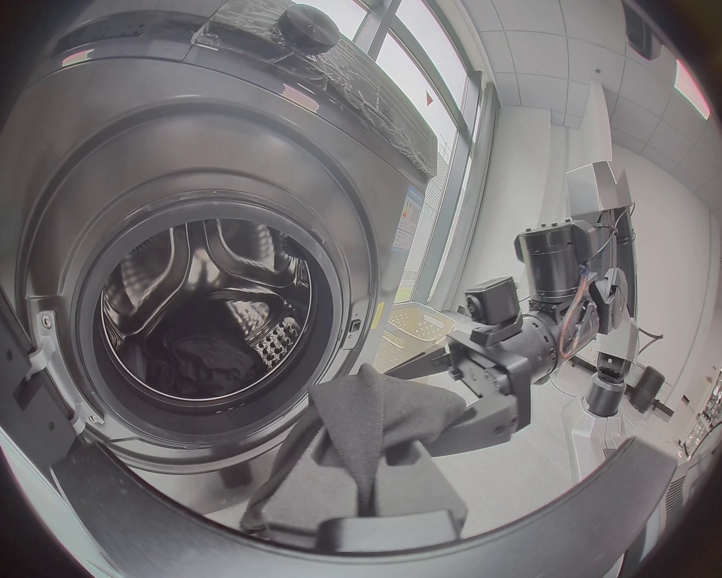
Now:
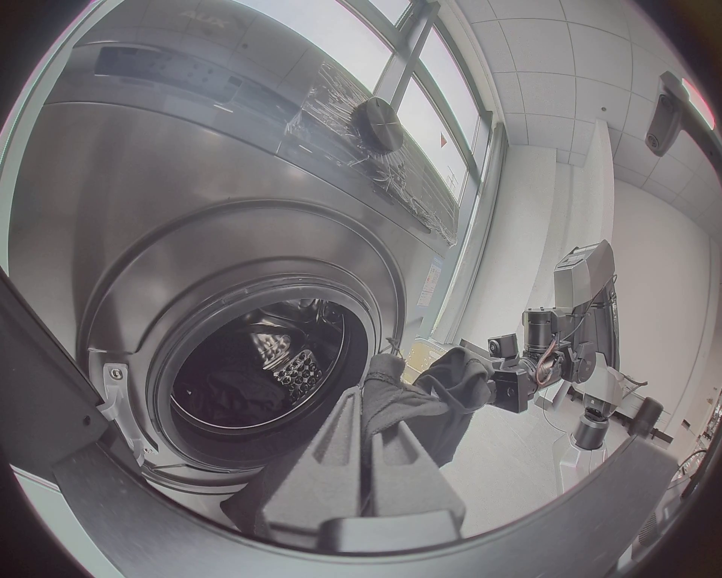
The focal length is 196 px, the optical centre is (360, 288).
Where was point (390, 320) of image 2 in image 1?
[361, 266]
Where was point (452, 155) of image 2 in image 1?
[440, 114]
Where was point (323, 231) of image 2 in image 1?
[243, 136]
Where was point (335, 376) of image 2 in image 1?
[306, 337]
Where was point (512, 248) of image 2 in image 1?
[508, 210]
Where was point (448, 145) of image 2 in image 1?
[435, 104]
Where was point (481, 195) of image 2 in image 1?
[473, 156]
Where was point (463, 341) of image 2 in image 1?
[460, 307]
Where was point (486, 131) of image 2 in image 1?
[475, 91]
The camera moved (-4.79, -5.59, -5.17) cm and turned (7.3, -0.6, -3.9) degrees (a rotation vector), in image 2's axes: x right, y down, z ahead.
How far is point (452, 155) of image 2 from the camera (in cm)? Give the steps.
In image 1: (440, 114)
Lens distortion: too large to triangulate
Depth by eye ≈ 148.2 cm
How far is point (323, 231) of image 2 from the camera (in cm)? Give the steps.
In image 1: (243, 136)
Lens distortion: too large to triangulate
Depth by eye ≈ 18.3 cm
